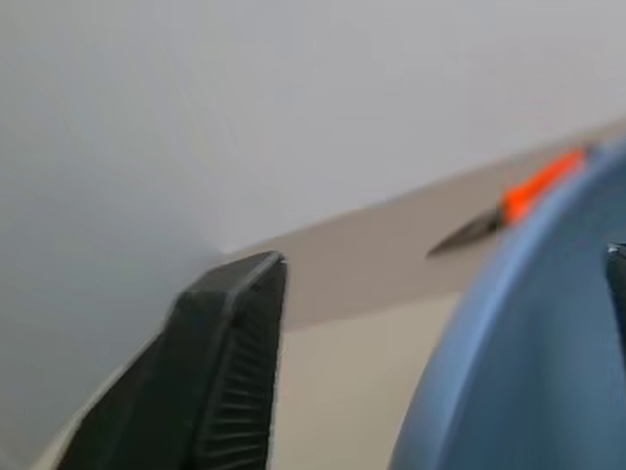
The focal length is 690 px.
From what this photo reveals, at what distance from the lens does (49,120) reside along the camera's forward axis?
852 millimetres

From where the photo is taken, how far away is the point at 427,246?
0.548 m

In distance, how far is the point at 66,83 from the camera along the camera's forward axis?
823 millimetres

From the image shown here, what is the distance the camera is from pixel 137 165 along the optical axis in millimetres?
837

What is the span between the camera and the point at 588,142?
20.65 inches

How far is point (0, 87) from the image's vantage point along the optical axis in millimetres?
855

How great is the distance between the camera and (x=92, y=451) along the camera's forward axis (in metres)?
0.063

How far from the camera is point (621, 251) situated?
0.308 ft

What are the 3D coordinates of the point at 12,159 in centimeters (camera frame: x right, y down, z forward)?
(-37.6, -9.5, 89.7)

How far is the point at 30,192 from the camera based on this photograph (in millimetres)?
914
